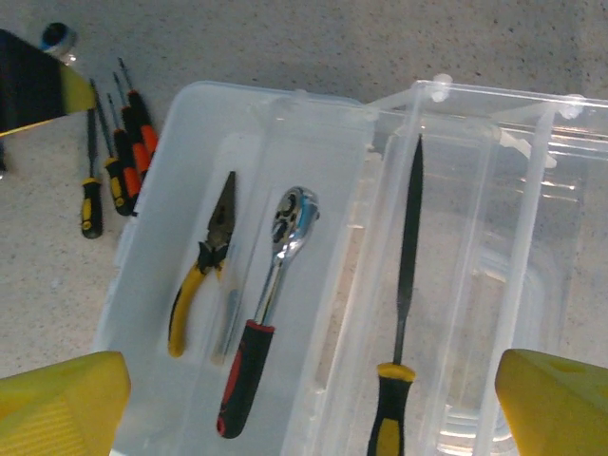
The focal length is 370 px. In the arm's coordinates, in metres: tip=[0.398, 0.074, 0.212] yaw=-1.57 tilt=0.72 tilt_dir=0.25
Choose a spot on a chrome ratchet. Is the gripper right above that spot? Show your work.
Chrome ratchet: pixel (271, 304)
Going straight down, the gripper lands at: (365, 336)
Gap right in the image: about -0.048 m
Gap up in the image: about 0.022 m
Image right, in the arm's axes = (cos(yaw), sin(yaw)) = (cos(-1.57), sin(-1.57)) = (0.001, -1.000)
Image up, in the arm's axes = (-sin(yaw), cos(yaw)) = (1.000, 0.001)
Move = gap right * image right + gap up * image up = -0.048 * (0.001, -1.000) + 0.022 * (1.000, 0.001) = (0.022, 0.048) m
Target = tip + move = (0.398, 0.074) + (0.022, 0.048) = (0.420, 0.122) m
Distance to move = sqrt(0.022^2 + 0.048^2) = 0.053 m
Lined up (within 0.02 m)? 0.053 >= 0.02, so no
